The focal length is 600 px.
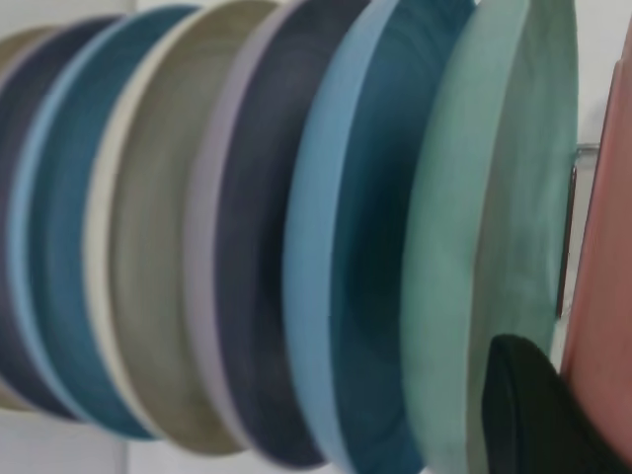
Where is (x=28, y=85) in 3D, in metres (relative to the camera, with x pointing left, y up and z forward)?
(0.116, 0.063, 0.241)

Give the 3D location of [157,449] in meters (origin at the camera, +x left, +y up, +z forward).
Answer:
(0.117, -0.146, 0.433)

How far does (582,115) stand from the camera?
319 mm

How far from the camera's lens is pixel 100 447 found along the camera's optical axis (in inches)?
17.11

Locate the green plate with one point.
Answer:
[484, 248]

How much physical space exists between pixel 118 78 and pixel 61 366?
11.1 cm

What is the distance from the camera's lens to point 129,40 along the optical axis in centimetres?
23.6

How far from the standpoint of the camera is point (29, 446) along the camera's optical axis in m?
0.392

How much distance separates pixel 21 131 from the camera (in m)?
0.237

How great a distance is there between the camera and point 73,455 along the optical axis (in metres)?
0.417

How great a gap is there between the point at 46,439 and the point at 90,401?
19.9cm

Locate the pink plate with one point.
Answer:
[607,286]

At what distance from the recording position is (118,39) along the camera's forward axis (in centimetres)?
23.3

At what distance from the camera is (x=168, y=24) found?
0.242 meters
